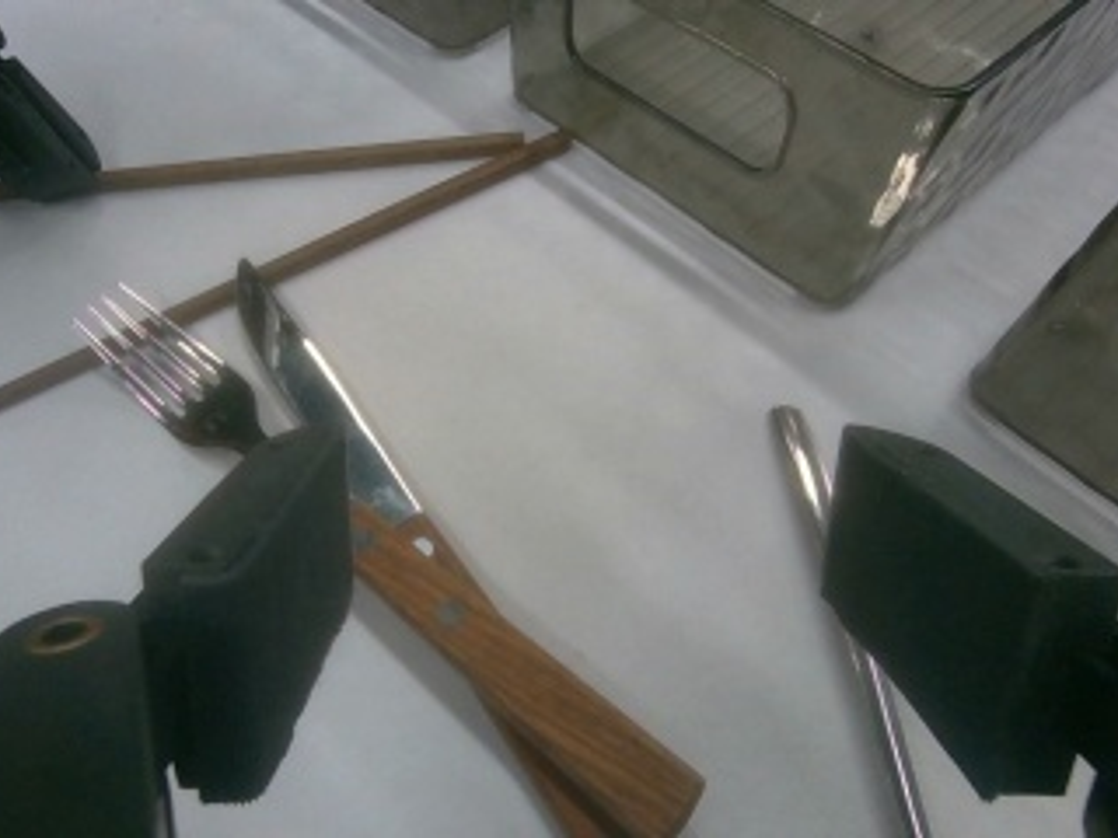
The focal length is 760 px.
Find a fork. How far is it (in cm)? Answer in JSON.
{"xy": [172, 375], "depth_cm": 21.9}
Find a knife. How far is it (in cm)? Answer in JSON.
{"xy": [627, 790], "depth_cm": 14.3}
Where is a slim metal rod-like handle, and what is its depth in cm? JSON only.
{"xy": [805, 466], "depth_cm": 20.3}
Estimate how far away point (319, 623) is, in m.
0.086
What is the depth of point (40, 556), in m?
0.191
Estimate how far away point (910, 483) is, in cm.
8.4
